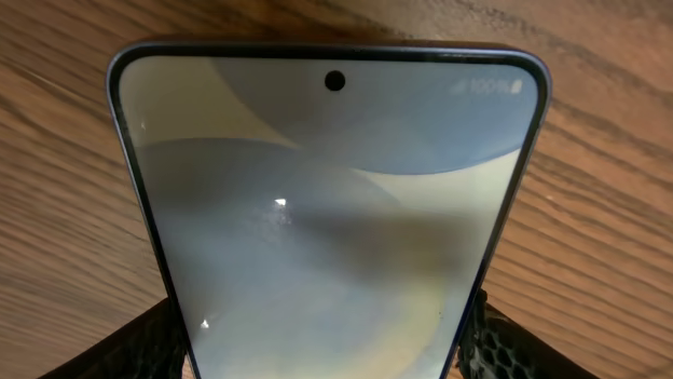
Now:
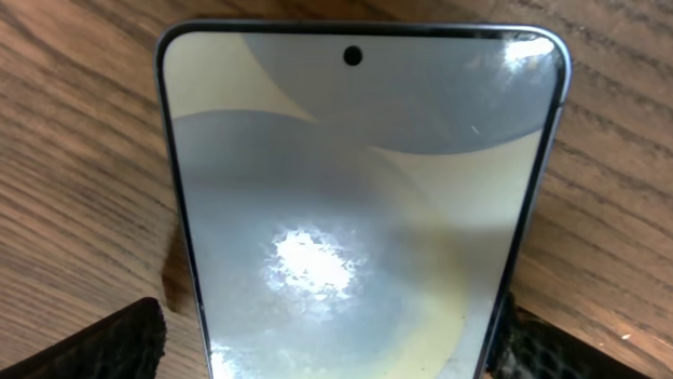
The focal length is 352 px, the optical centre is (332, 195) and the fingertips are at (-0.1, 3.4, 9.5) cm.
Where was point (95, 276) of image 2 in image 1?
[69, 284]
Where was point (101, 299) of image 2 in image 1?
[75, 301]
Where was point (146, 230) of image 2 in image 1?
[111, 249]
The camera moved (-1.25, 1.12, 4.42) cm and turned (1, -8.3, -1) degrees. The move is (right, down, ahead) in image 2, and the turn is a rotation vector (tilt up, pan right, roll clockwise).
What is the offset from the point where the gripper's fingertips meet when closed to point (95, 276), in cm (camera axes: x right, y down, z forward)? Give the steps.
In image 1: (69, 284)
Lens distortion: small
Corrected for the turn = (69, 284) rotated by (-1, 8.3, 1) degrees = (139, 279)
Disparity in x = 139 - 95 = 44 px
Pixels from centre = 139 - 332 = -193 px
Depth = (focal length * move right - pixels from centre * move ahead) / disparity = (352 * (-1.25) - (-193) * 4.42) / 44 = (-440 - (-853.06)) / 44 = 413.06 / 44 = 9.4 cm
Right of the camera = (x - centre x) * depth / focal length = (95 - 332) * 9.4 / 352 = -6.3 cm
Down from the camera = (y - centre y) * depth / focal length = (276 - 195) * 9.4 / 352 = 2.2 cm
Offset = (right, down, depth) - fingertips = (-6.3, 2.2, 9.4) - (-0.1, 3.4, 9.5) = (-6.2, -1.2, -0.1) cm
Between the fingers? no
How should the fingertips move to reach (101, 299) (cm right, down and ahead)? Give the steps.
In image 1: (75, 301)
Lens distortion: small
Corrected for the turn = (75, 301) rotated by (-1, 8.3, 1) degrees = (143, 294)
Disparity in x = 143 - 101 = 42 px
Pixels from centre = 143 - 332 = -189 px
Depth = (focal length * move right - pixels from centre * move ahead) / disparity = (352 * (-1.25) - (-189) * 4.42) / 42 = (-440 - (-835.38)) / 42 = 395.38 / 42 = 9.4 cm
Right of the camera = (x - centre x) * depth / focal length = (101 - 332) * 9.4 / 352 = -6.2 cm
Down from the camera = (y - centre y) * depth / focal length = (299 - 195) * 9.4 / 352 = 2.8 cm
Offset = (right, down, depth) - fingertips = (-6.2, 2.8, 9.4) - (-0.1, 3.4, 9.5) = (-6.1, -0.6, -0.1) cm
Between the fingers? no
